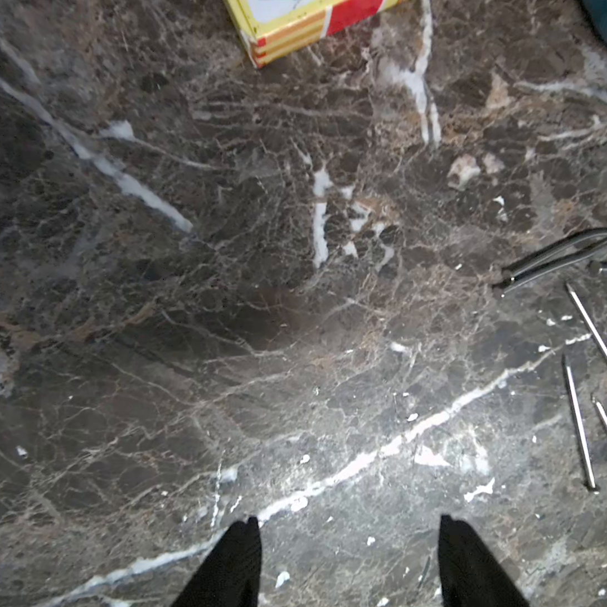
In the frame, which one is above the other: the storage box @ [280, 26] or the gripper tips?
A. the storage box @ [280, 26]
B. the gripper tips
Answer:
A
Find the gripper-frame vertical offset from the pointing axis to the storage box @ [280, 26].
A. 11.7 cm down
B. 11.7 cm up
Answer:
B
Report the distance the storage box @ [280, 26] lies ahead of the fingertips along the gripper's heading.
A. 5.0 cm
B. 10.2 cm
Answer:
B
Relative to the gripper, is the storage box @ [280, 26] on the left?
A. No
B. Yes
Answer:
B
